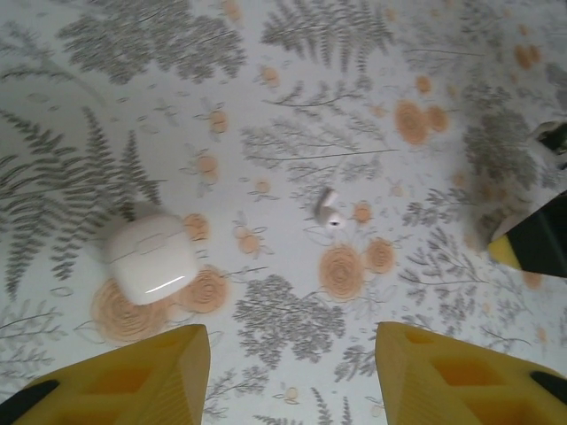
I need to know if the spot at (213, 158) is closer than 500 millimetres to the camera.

Yes

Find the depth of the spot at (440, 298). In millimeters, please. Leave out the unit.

309

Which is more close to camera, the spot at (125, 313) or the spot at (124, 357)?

spot at (124, 357)

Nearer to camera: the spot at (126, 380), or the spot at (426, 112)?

spot at (126, 380)

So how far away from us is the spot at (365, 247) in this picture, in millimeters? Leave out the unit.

280

